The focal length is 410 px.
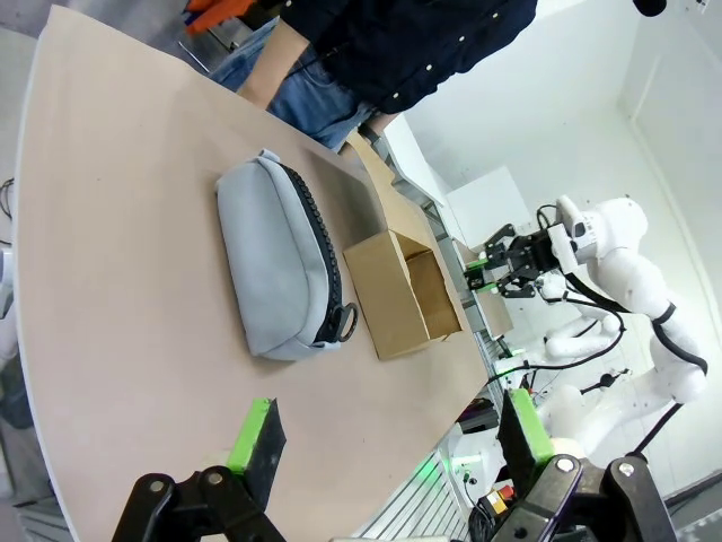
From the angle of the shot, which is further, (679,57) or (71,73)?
(679,57)

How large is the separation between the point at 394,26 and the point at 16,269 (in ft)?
2.306

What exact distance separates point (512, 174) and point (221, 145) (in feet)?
11.263

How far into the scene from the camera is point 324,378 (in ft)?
1.535

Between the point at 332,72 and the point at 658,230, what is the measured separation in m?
3.354

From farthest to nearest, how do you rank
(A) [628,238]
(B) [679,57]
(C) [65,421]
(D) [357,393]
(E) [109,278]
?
(B) [679,57]
(A) [628,238]
(D) [357,393]
(E) [109,278]
(C) [65,421]

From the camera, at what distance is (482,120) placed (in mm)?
2694

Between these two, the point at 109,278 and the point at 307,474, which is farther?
the point at 307,474

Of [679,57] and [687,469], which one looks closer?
[679,57]

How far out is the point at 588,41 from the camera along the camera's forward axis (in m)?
2.094

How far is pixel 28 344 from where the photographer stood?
0.192 meters

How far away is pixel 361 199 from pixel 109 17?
4.874ft

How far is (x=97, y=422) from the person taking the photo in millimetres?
216

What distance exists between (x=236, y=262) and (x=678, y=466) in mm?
4211

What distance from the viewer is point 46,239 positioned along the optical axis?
228mm

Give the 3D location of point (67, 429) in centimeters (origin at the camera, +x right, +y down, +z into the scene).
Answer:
(-18.2, 9.4, 19.4)

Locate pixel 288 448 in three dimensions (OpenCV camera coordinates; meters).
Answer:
(-0.070, 0.164, 0.364)

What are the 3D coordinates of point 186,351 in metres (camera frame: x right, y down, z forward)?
(-0.143, 0.061, 0.310)

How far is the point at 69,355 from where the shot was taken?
0.217m

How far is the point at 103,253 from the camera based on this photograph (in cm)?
27.1

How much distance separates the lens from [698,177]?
7.392 feet

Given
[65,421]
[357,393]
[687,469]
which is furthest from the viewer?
[687,469]

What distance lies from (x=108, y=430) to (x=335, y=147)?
823mm
